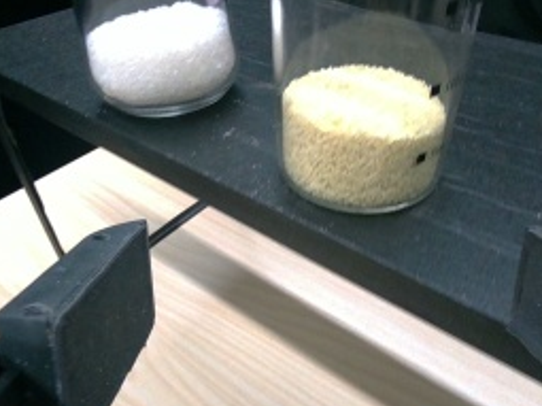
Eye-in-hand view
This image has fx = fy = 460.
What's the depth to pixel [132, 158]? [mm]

Roughly 203 mm.

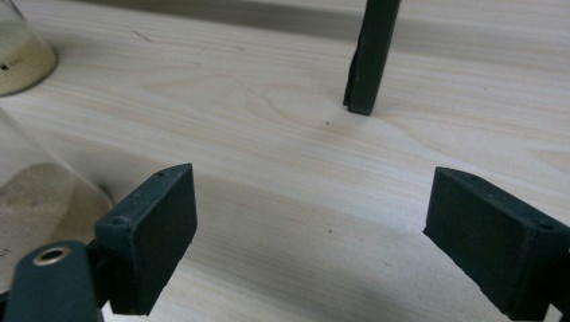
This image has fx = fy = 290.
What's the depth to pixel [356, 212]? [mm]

Roughly 143 mm.

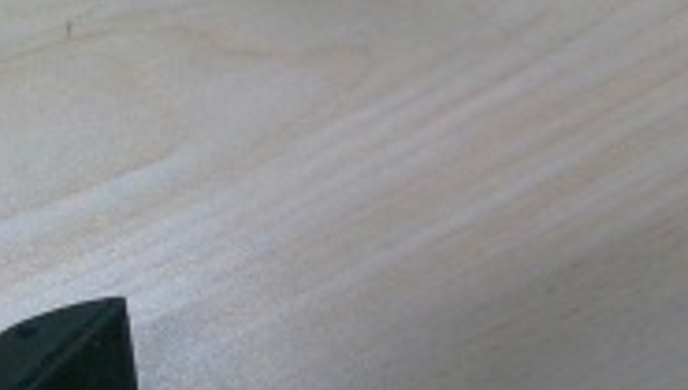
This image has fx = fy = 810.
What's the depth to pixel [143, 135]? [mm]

Roughly 129 mm.

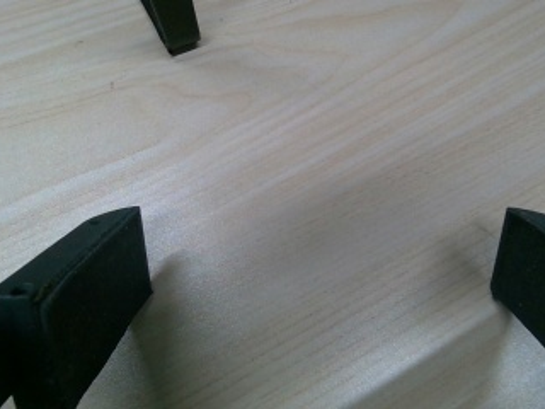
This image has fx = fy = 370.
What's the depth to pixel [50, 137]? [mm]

Roughly 124 mm.

